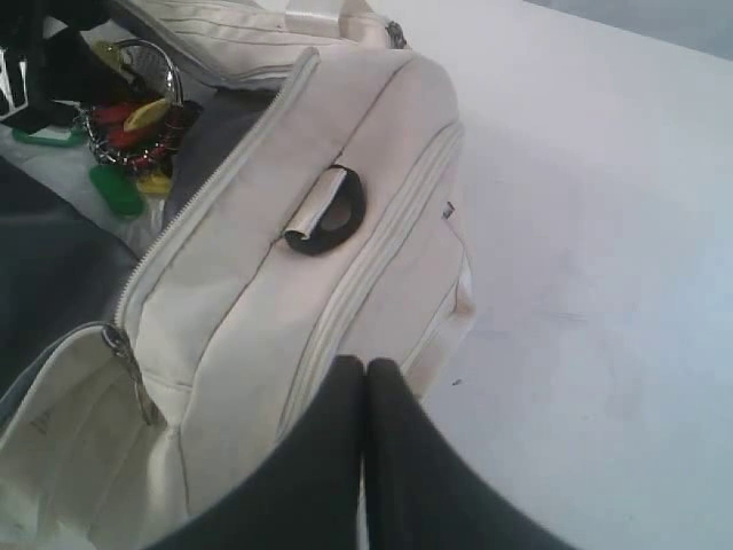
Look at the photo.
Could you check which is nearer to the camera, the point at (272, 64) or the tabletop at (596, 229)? the point at (272, 64)
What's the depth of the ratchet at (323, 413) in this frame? can't see any ratchet
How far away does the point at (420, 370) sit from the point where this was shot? approx. 15.4 inches
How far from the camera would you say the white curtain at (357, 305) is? white curtain not found
